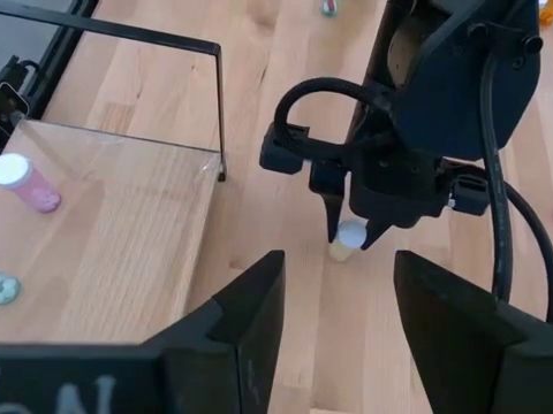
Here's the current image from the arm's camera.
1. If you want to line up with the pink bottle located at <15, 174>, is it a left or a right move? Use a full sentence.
The side of the gripper that the pink bottle located at <15, 174> is on is the left.
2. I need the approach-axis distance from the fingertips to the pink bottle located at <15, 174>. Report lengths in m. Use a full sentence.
Ignoring sideways offset, the pink bottle located at <15, 174> is ahead of the fingertips along the approach axis by 0.167 m.
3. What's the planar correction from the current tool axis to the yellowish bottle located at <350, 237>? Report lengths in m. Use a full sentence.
To center the yellowish bottle located at <350, 237> on the tool axis, the gripper moves 0.037 m to the right and 0.090 m down.
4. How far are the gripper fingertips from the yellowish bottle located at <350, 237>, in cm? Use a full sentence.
The straight-line distance between the gripper tips and the yellowish bottle located at <350, 237> is 23.1 cm.
